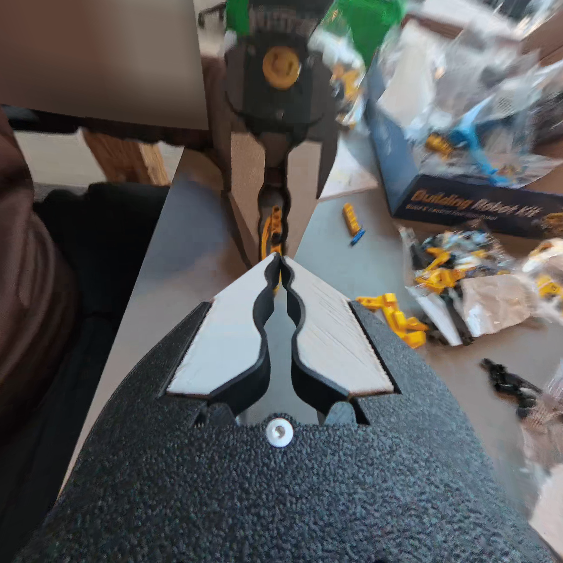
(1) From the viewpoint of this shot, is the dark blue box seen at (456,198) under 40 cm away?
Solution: Yes
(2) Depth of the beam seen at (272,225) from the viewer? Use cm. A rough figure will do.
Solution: 19 cm
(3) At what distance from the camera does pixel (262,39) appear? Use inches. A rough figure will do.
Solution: 6 in
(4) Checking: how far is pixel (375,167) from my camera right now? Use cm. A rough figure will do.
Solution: 33 cm
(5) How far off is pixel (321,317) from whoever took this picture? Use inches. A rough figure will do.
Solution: 4 in
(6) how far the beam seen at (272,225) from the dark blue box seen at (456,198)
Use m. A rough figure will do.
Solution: 0.20 m
